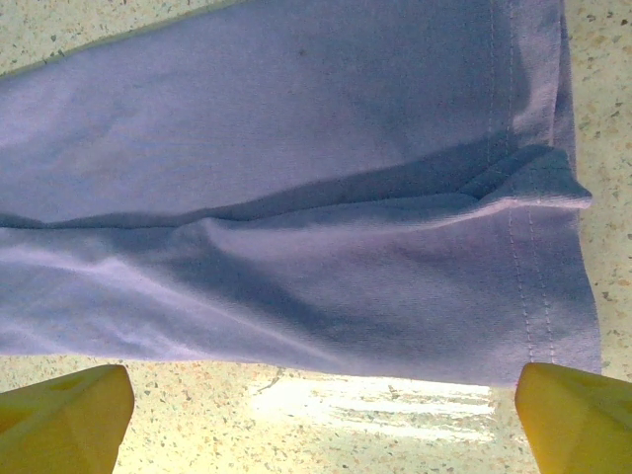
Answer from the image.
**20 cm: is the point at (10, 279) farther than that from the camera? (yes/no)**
Yes

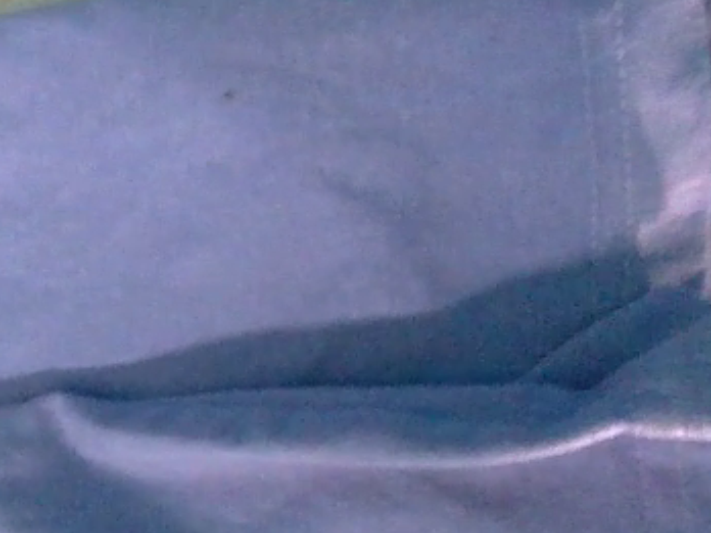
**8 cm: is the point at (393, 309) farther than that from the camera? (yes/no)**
Yes

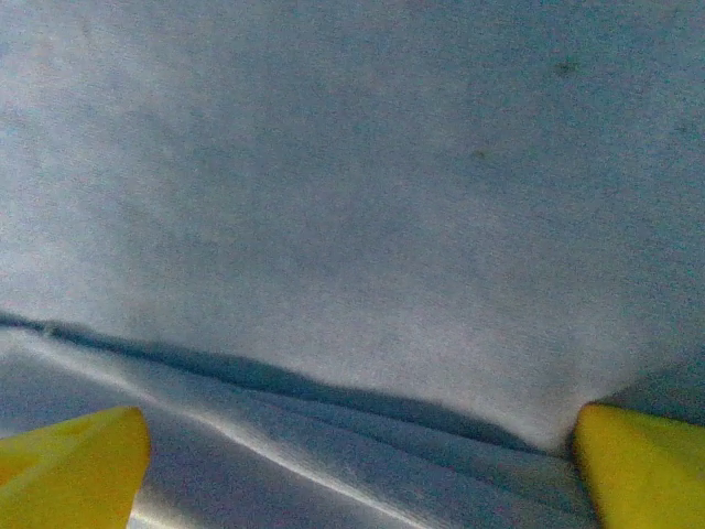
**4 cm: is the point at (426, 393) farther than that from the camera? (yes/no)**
Yes

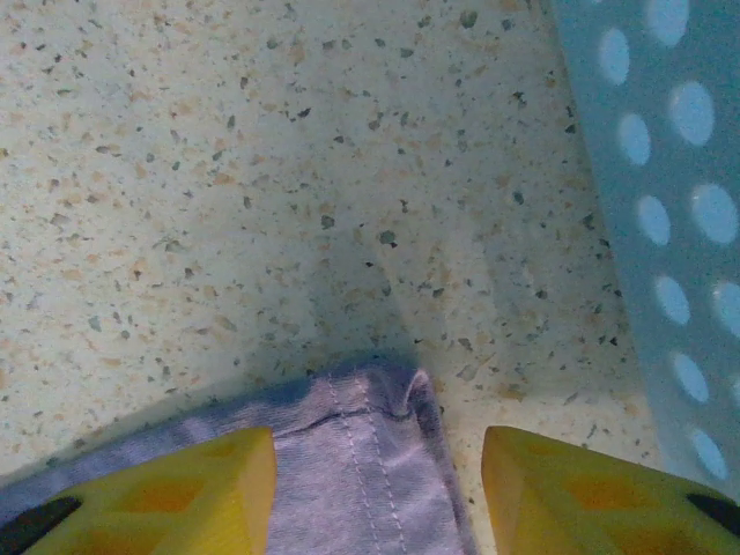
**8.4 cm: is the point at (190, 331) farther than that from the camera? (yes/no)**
Yes

